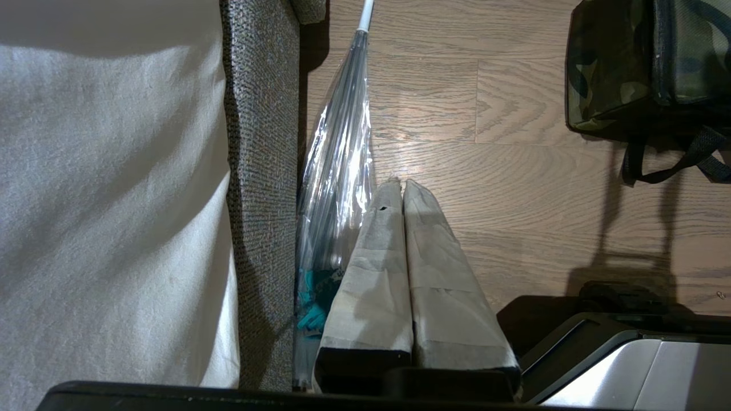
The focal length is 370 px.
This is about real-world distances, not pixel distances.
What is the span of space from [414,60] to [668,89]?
0.326 metres

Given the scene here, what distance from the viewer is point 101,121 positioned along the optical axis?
13.4cm

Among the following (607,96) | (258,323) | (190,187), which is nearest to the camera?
(190,187)

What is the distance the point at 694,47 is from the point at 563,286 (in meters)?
0.350

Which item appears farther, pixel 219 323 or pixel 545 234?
pixel 545 234

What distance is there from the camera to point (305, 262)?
50.7cm

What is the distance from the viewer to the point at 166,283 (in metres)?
0.178

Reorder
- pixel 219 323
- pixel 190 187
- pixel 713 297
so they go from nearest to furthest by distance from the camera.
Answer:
pixel 190 187 < pixel 219 323 < pixel 713 297

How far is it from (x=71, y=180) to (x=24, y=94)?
2.9cm

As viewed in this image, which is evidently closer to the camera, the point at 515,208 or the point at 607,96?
the point at 607,96

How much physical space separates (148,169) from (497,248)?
0.521m

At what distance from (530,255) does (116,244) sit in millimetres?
564

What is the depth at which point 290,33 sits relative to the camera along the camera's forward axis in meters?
0.407

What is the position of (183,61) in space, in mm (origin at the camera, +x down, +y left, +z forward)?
(-78, 95, 192)

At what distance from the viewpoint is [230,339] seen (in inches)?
9.18

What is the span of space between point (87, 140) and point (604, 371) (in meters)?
0.408

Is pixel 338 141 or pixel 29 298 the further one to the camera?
pixel 338 141

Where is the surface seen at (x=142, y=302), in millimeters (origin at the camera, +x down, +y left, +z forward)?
(41, 98, 162)

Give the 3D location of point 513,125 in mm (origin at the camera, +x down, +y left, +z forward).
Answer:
(-133, -231, 575)

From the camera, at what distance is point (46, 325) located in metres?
0.117

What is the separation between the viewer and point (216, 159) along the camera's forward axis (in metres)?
0.237

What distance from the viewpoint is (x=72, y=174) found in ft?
0.401

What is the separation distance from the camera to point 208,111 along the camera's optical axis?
219 millimetres
